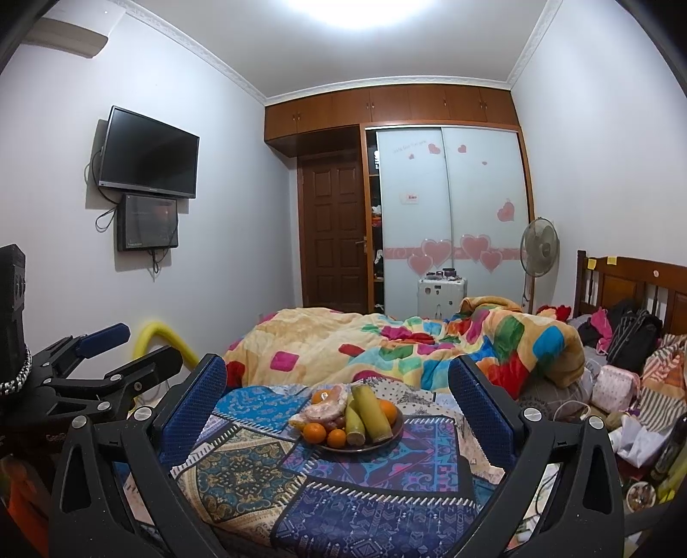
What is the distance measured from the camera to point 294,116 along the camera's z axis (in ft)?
7.427

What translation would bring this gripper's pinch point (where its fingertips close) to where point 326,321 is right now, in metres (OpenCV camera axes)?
(-0.044, 0.127, 1.060)

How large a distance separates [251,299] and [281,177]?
4.787 ft

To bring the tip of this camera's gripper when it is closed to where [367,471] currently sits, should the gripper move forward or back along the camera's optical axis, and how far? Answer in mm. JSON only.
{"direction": "forward", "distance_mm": 200}

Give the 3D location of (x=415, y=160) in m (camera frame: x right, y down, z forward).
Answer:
(0.705, -1.092, 2.086)

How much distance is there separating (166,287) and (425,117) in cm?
243.5

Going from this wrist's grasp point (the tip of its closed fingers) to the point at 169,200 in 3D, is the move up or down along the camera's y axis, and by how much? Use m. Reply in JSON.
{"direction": "up", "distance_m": 0.522}

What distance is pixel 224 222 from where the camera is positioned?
6.211ft

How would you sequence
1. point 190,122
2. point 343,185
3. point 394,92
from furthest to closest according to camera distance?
1. point 343,185
2. point 394,92
3. point 190,122

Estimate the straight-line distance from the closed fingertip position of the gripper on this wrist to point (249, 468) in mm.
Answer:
351

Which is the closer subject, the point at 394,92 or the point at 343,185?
the point at 394,92

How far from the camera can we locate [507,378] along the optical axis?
23.87 inches

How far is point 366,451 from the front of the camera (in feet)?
1.236

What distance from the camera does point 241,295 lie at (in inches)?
84.09

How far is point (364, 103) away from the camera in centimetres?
206.6

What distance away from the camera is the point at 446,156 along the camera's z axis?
6.529ft

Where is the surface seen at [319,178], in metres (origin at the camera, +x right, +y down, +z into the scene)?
(-0.192, -1.242, 2.930)

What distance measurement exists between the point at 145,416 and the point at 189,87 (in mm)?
2103

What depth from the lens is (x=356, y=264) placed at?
9.601 ft

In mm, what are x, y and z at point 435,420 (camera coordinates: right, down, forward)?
(191, 260, 439)

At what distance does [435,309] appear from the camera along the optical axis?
184.6 cm

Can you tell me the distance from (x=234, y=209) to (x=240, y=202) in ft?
0.390

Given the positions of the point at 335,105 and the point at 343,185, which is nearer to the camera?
the point at 335,105

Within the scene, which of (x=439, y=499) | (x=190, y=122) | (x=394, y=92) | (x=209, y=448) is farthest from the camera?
(x=394, y=92)

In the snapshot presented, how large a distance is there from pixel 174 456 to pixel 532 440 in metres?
0.114

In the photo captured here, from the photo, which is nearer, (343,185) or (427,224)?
(427,224)

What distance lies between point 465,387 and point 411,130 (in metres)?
2.504
